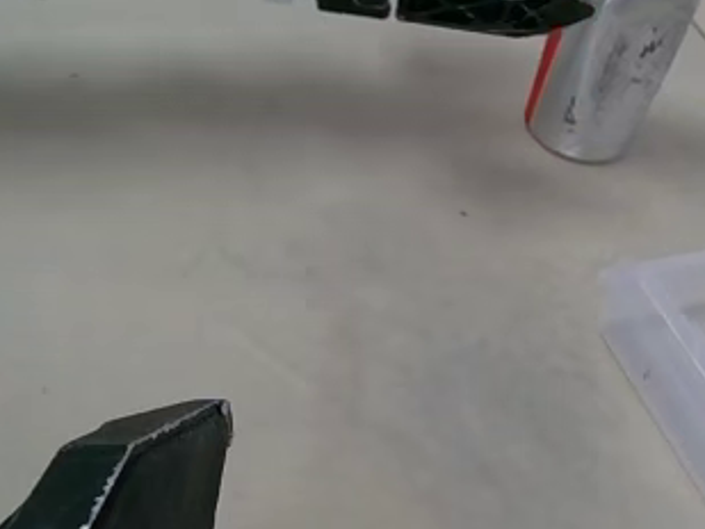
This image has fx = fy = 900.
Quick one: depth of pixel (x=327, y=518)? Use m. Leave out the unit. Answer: 0.273
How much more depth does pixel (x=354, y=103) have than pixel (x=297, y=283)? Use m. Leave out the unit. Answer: 0.078
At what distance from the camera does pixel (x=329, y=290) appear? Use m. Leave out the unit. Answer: 0.338
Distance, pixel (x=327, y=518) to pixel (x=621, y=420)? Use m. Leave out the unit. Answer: 0.114
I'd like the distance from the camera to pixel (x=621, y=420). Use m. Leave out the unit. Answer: 0.315
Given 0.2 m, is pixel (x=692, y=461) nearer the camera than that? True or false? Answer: false
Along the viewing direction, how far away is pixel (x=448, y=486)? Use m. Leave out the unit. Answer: 0.287
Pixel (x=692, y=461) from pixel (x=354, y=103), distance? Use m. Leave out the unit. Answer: 0.216
